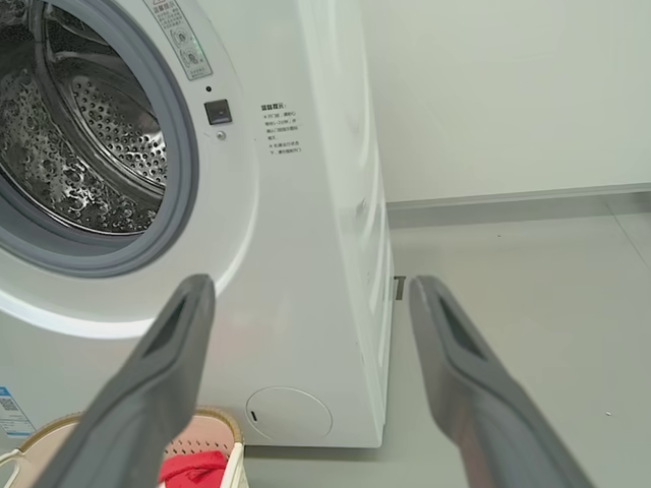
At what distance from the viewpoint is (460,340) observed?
9.2cm

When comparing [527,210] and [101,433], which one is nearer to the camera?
[101,433]

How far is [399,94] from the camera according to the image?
99.9cm

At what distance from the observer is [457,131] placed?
1024 millimetres

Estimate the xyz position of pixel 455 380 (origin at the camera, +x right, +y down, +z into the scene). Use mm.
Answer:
(22, 23, 85)

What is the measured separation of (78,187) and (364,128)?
0.488 metres

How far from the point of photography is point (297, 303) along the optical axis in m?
0.518

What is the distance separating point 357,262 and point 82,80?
1.949 feet

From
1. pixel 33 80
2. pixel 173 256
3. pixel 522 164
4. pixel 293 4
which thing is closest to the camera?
pixel 293 4

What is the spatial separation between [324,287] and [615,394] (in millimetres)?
461

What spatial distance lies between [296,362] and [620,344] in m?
0.521

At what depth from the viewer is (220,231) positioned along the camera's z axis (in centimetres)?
51.1

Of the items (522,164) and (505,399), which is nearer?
(505,399)

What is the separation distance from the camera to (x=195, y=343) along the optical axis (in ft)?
0.304

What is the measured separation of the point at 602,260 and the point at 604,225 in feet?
0.481

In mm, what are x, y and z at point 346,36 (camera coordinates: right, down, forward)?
(21, -247, 609)

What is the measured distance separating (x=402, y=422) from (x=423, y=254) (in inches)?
18.61

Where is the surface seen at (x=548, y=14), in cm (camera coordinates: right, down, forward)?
(37.5, -38.9, 89.2)

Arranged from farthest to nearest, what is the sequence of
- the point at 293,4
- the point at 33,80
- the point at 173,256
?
the point at 33,80 → the point at 173,256 → the point at 293,4

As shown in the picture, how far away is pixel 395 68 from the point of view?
0.975 m

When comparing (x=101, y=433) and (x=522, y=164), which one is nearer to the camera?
(x=101, y=433)

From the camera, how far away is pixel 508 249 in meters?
1.057

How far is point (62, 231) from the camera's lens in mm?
607
